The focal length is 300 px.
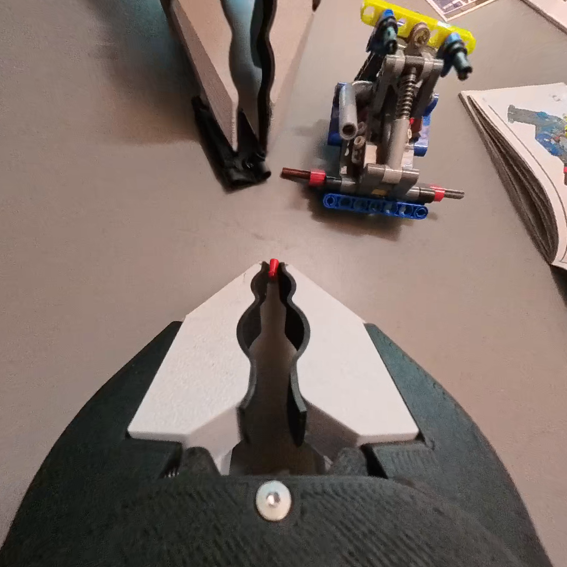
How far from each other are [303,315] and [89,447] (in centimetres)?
6.5

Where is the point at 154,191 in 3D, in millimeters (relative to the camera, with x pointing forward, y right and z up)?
(156, -68, 48)

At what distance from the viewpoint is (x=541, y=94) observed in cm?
23.9

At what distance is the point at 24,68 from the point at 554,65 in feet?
1.253

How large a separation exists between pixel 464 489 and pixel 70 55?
0.255 meters

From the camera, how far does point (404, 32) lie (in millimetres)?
143

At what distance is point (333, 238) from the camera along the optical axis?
17.0cm

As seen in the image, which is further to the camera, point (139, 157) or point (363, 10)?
point (139, 157)

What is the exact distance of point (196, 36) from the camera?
0.446 feet

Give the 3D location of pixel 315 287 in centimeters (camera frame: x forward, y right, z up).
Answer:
(11.2, 1.2, -0.2)

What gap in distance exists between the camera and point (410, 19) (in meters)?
0.140

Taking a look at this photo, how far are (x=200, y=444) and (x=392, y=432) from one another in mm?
42

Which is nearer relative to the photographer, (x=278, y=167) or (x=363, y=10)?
(x=363, y=10)

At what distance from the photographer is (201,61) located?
14.2cm

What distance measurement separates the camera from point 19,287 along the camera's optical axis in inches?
5.08

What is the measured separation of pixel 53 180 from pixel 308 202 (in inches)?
5.19

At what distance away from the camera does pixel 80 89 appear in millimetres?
165

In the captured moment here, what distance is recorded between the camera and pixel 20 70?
16.1 cm

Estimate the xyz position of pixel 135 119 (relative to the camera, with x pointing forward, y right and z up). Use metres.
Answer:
(0.167, -0.083, 0.091)

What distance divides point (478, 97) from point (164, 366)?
272 mm
